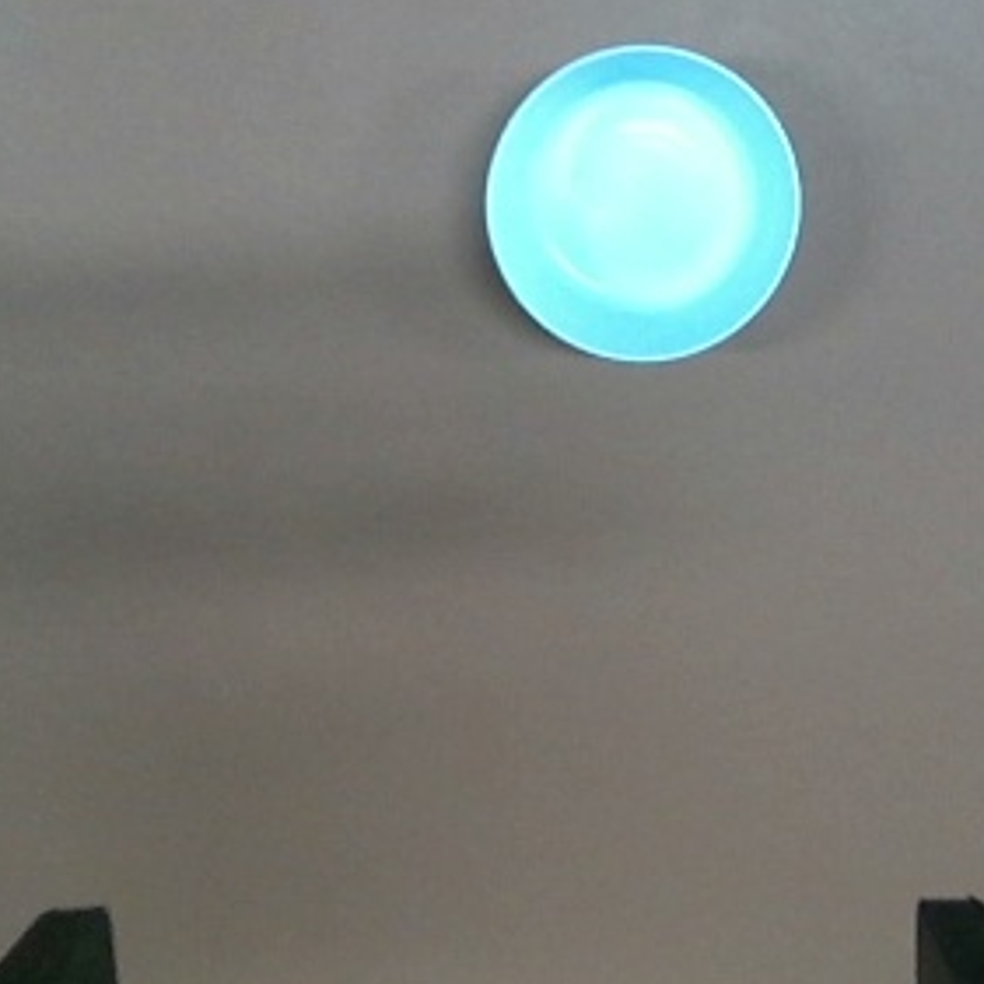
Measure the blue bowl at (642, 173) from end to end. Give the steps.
Physical size ≈ 12.2 cm
Endpoints: (488, 203), (800, 203)
Size in the image = 800 − 488 = 312 px
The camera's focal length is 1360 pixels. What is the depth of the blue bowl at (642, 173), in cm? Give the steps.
Depth = focal length × physical size ÷ size in the image = 1360 × 12.2 ÷ 312 = 53.2 cm
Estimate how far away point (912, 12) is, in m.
0.54
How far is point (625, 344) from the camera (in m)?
0.55
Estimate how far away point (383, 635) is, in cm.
60.7
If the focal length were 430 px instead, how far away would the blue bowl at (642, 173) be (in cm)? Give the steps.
Depth = focal length × physical size ÷ size in the image = 430 × 12.2 ÷ 312 = 16.8 cm
